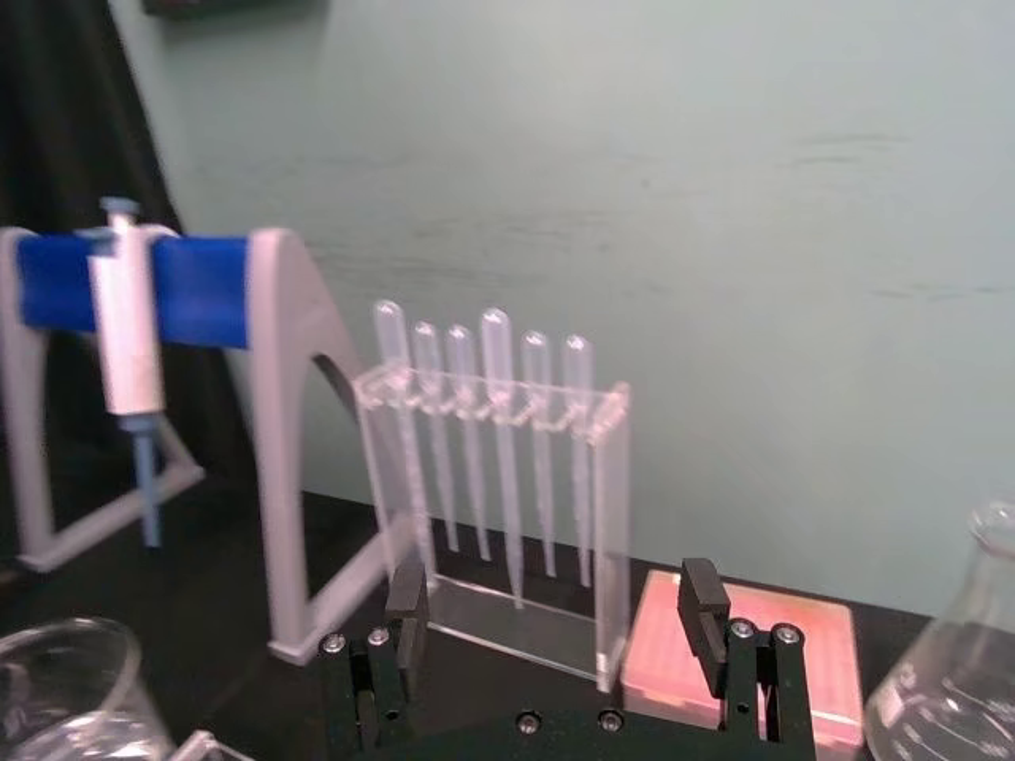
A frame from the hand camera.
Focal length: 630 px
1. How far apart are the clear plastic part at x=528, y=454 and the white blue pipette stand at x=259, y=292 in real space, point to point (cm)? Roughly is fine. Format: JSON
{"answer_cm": 52}
